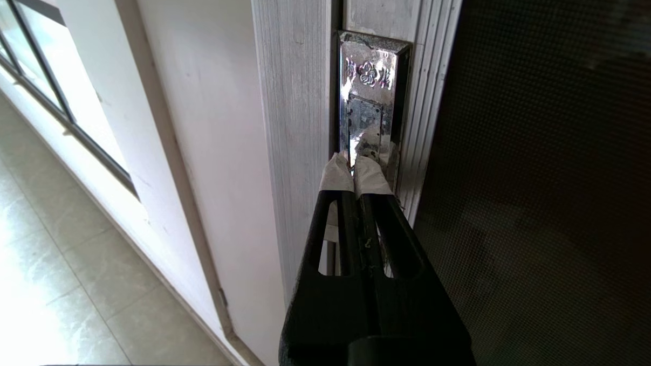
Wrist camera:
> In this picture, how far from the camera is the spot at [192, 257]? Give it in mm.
1075 mm
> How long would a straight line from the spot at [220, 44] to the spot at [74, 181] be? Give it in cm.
236.8 cm
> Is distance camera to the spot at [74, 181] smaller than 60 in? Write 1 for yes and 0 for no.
0
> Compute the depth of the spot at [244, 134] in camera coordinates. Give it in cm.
55.6 cm
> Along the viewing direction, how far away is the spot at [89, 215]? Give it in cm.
208.5 cm
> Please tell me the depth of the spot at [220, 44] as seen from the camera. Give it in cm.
48.3 cm
